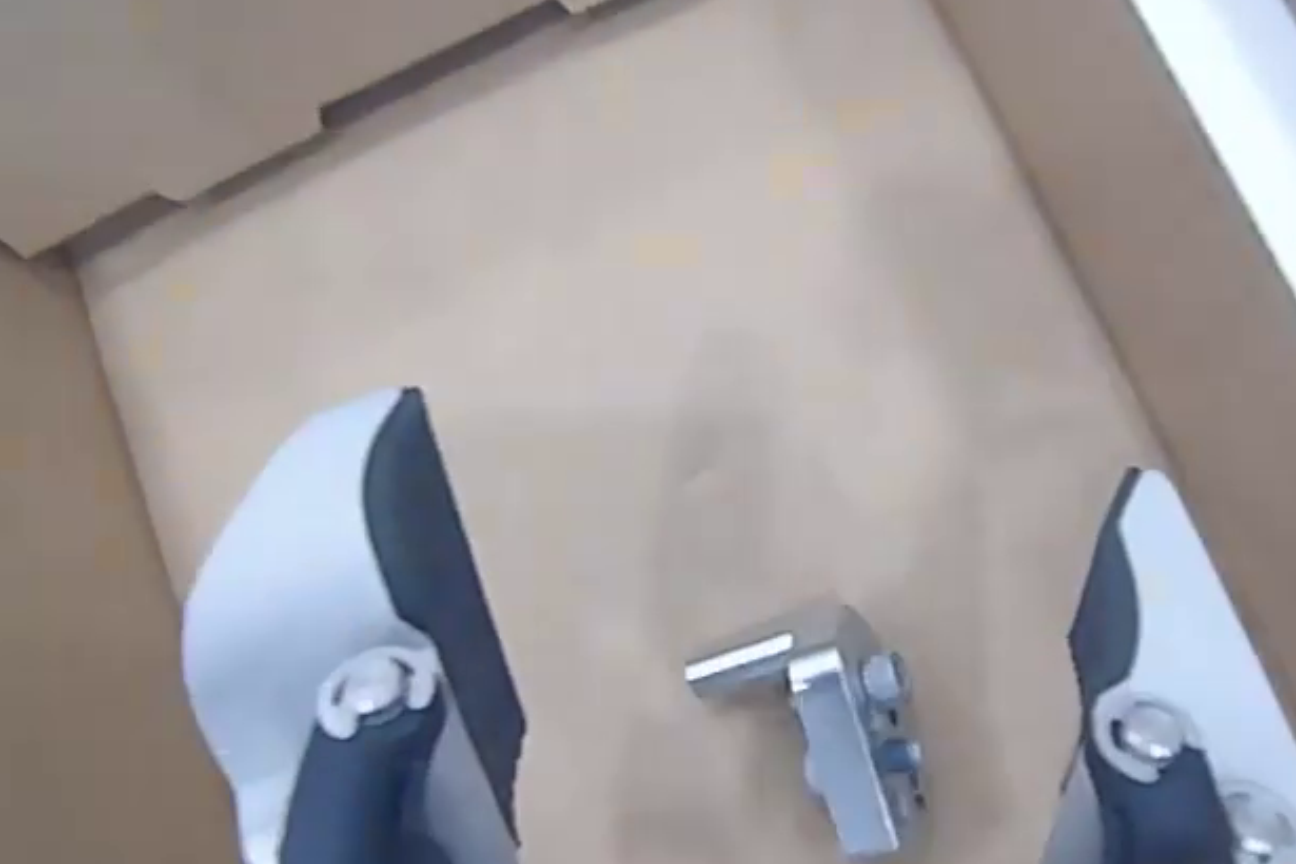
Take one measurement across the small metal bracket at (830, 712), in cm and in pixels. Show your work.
Real size ≈ 4.2 cm
Edges: (762, 639), (923, 811)
Size in the image = sqrt((923 - 762)^2 + (811 - 639)^2) = 236 px
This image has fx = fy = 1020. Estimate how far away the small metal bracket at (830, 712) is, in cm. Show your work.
Depth = focal length * real size / size in the image = 1020 * 4.2 / 236 = 18.2 cm
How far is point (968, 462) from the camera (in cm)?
18.9
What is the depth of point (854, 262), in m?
0.197
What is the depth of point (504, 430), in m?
0.203
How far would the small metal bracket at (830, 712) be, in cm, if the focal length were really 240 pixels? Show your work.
Depth = focal length * real size / size in the image = 240 * 4.2 / 236 = 4.3 cm
